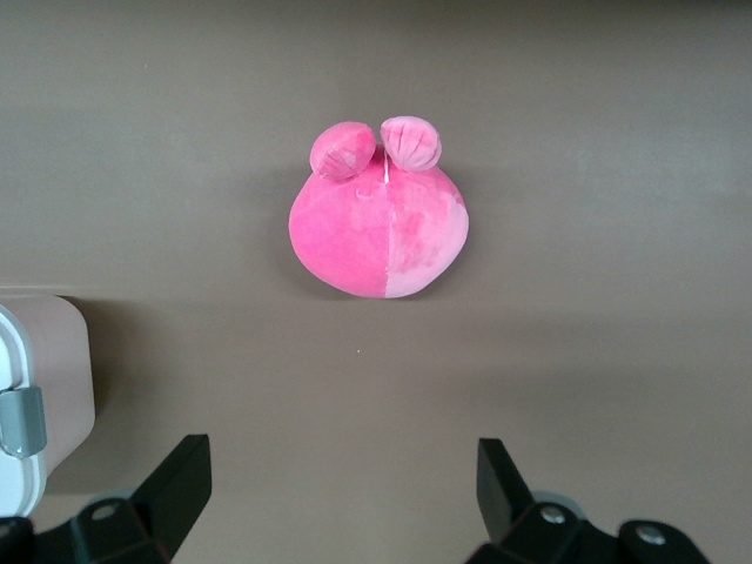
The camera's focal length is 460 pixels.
Input: If the lid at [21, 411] is struck on the side facing away from the toy, which way does it get knocked from the camera's view, right or left?
Output: right
Input: To approach the lid from its side facing away from the gripper, should you come in from the left or right, in the camera's view?
Output: left
Input: If the image is covered over from the top downward, is the lid hidden before the toy?
Output: no
